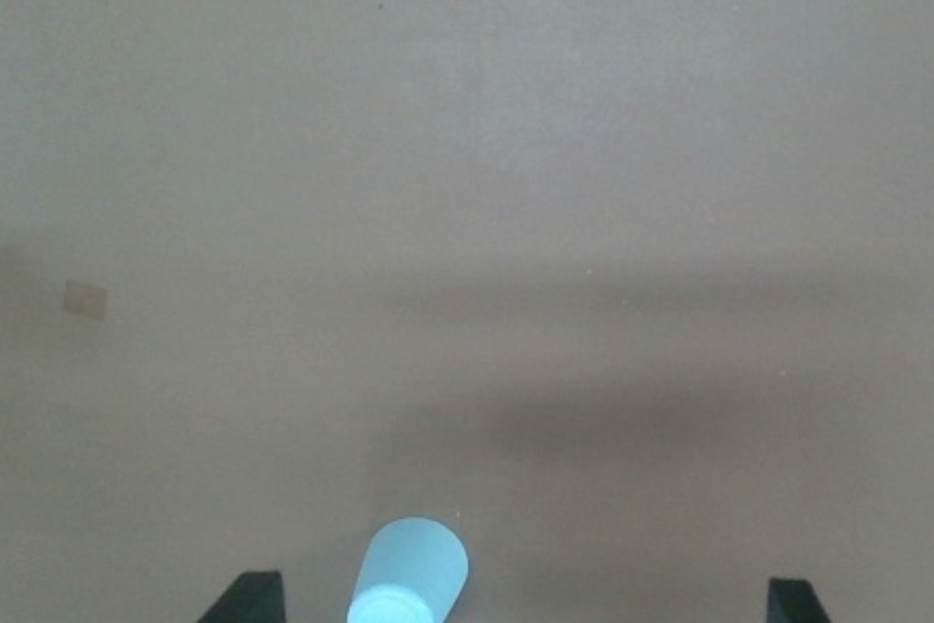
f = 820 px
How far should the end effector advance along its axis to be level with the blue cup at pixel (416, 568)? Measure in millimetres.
371
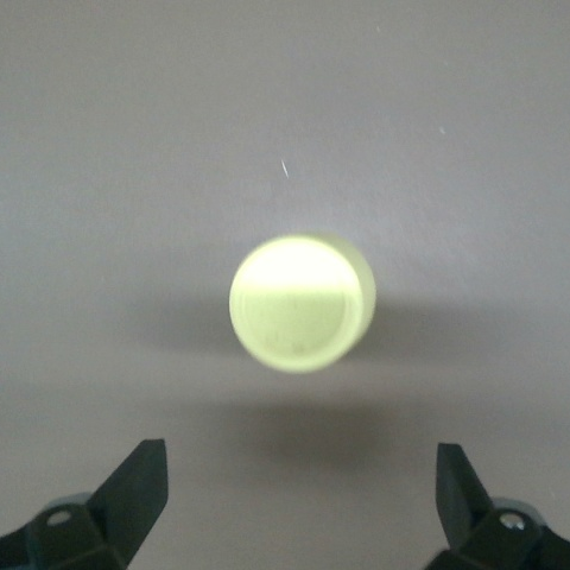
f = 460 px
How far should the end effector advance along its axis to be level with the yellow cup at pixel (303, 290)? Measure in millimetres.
31
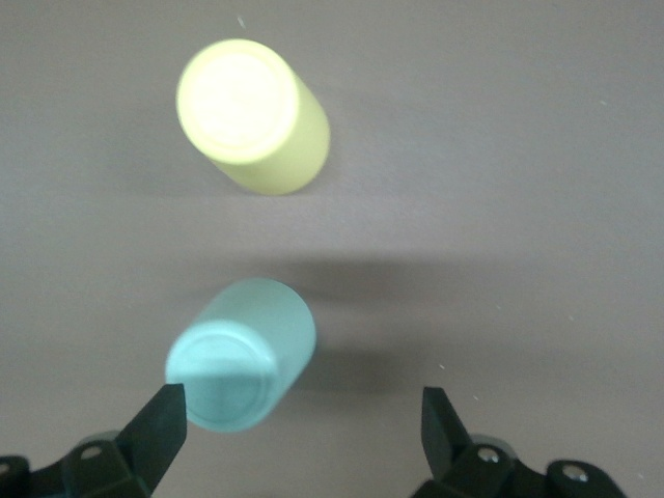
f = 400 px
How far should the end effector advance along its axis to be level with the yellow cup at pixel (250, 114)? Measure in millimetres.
31
